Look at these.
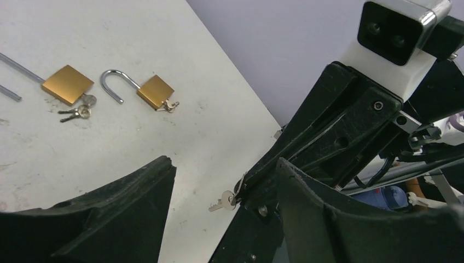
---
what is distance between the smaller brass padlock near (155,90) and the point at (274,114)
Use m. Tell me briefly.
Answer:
Roughly 0.476 m in a straight line.
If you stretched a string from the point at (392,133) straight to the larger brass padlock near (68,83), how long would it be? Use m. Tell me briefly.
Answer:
I'd say 0.415 m.
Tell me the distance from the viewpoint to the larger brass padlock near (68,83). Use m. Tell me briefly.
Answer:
Around 0.353 m.
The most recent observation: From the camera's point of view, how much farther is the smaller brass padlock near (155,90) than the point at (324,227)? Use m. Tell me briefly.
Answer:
The smaller brass padlock near (155,90) is farther by 0.399 m.
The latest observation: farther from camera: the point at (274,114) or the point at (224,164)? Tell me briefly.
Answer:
The point at (274,114) is deeper.
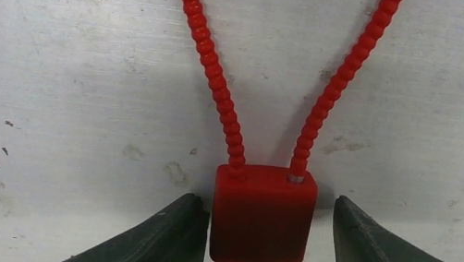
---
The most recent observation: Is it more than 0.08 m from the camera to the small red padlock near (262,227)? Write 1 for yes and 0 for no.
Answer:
1
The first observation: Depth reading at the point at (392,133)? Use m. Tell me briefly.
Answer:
0.178 m.
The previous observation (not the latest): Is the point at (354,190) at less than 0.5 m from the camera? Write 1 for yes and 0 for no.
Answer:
0
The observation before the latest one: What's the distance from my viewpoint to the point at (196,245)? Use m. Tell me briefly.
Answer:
Around 0.403 m.
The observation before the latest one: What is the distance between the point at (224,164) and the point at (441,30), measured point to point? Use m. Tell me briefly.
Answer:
Roughly 0.436 m.
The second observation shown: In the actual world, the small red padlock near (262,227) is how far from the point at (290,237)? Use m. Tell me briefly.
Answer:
Around 0.011 m, point to point.
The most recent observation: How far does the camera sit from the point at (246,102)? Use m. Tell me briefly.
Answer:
About 0.131 m from the camera.
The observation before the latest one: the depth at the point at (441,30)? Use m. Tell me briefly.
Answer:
Roughly 0.143 m from the viewpoint.
